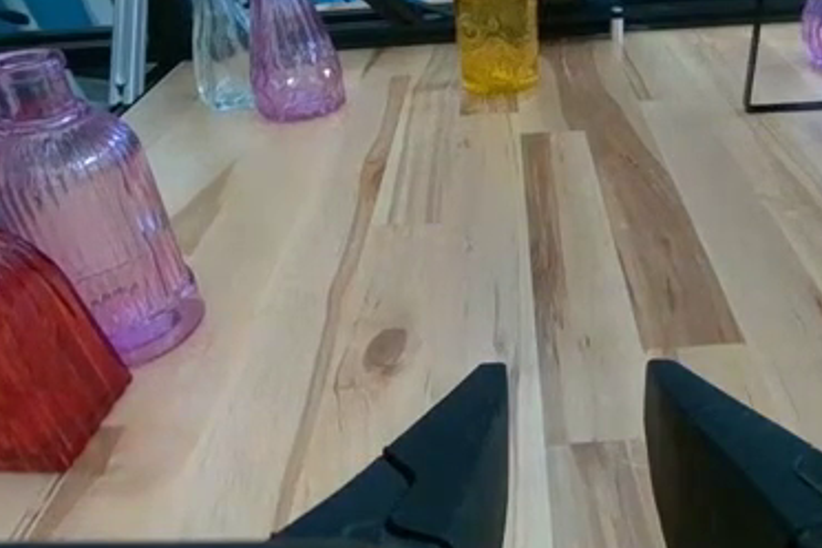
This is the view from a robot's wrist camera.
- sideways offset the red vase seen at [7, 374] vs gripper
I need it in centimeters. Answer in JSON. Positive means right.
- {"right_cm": -18.7}
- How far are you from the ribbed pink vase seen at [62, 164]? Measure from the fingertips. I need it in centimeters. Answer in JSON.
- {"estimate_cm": 24.9}
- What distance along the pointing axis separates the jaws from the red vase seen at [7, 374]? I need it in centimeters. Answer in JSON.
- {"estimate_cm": 12.4}
